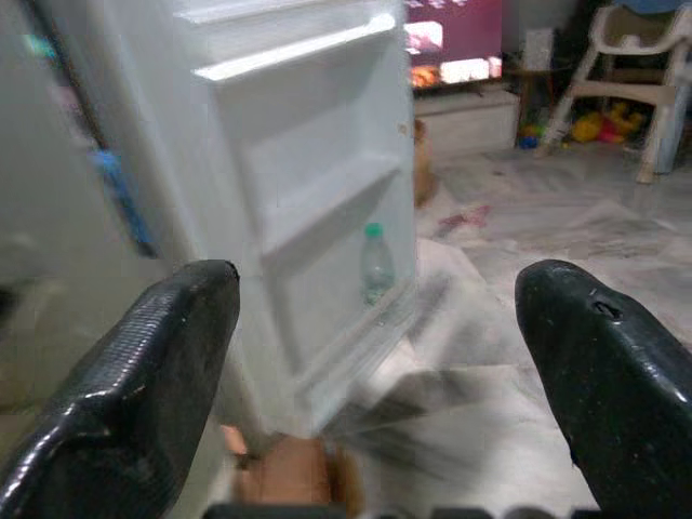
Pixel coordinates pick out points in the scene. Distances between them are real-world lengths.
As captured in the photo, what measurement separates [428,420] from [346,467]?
0.231 meters

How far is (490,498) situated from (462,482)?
0.196 ft

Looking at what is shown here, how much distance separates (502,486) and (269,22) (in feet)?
3.042

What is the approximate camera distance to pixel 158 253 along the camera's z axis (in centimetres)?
52.5

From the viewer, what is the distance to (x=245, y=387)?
26.60 inches

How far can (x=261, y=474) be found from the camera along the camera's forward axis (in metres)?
0.789

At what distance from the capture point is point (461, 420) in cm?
102.6

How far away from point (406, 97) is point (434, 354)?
74.9 cm

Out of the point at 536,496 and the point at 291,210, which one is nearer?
the point at 291,210

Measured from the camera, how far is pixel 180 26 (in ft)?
1.295

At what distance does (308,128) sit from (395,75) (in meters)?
0.159

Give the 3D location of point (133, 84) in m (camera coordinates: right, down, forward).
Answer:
(-0.210, -0.170, 0.431)

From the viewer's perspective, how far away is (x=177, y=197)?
489mm

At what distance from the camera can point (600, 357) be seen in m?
0.072

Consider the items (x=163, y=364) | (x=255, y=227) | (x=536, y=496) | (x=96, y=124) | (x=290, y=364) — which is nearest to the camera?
(x=163, y=364)

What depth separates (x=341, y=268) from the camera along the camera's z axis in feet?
2.494

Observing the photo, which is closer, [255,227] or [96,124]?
[96,124]

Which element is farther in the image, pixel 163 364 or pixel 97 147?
pixel 97 147

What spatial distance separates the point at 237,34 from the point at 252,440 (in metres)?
0.632

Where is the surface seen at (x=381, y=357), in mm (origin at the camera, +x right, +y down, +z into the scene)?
(63, 190, 850)

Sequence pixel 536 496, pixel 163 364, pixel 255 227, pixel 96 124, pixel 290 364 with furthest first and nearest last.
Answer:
pixel 536 496
pixel 290 364
pixel 255 227
pixel 96 124
pixel 163 364

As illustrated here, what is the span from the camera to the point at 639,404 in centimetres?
6.3

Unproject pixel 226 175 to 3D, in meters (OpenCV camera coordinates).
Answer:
(-0.128, -0.087, 0.463)
